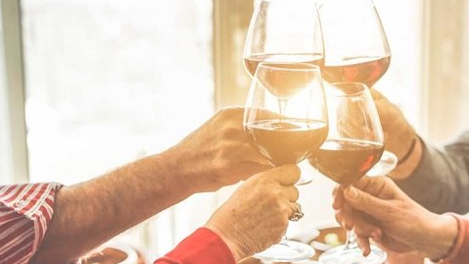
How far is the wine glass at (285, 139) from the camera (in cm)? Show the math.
Edge pixels: (285, 62), (285, 260)
Physical size ≈ 27.8 cm
Apparent size = 260 - 62 = 198 px
Focal length ≈ 840 px
Depth = focal length * physical size / apparent size = 840 * 27.8 / 198 = 117.9 cm
